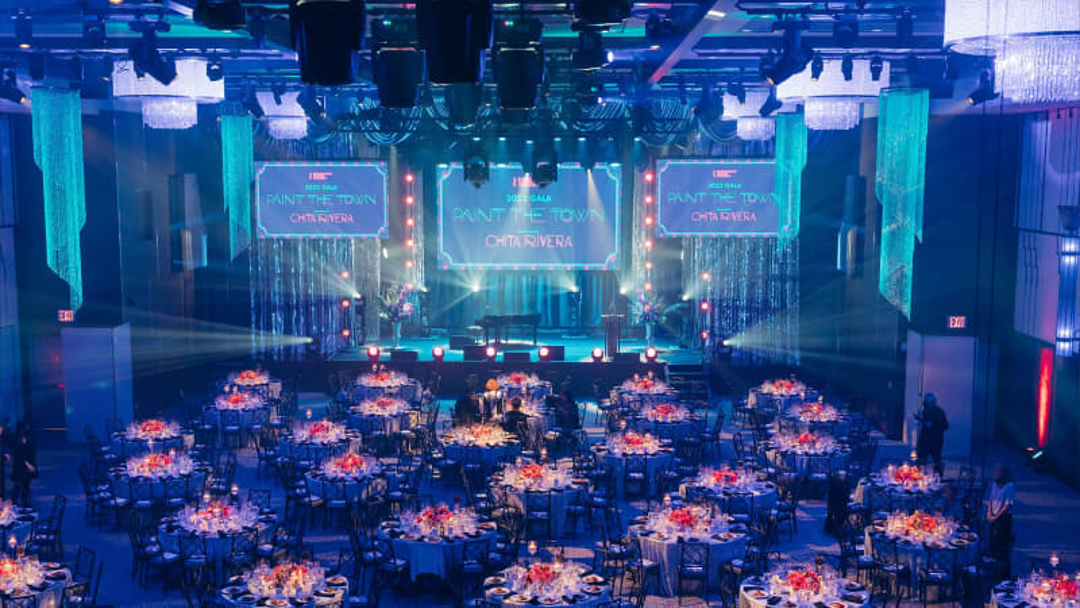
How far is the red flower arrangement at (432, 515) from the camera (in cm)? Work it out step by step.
Opposite edges: (415, 521), (453, 512)
True size ≈ 36.6 cm
Size in the image = √((453 - 415)² + (521 - 512)²) = 39 px
Focal length ≈ 1120 px
Depth = focal length × true size / size in the image = 1120 × 36.6 / 39 = 1051.1 cm
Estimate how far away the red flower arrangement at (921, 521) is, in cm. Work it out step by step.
Opposite edges: (906, 519), (937, 523)
True size ≈ 28.6 cm
Size in the image = √((937 - 906)² + (523 - 519)²) = 31 px
Depth = focal length × true size / size in the image = 1120 × 28.6 / 31 = 1033.3 cm
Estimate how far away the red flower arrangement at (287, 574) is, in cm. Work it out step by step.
Opposite edges: (271, 573), (306, 573)
True size ≈ 28.2 cm
Size in the image = 306 - 271 = 35 px
Depth = focal length × true size / size in the image = 1120 × 28.2 / 35 = 902.4 cm
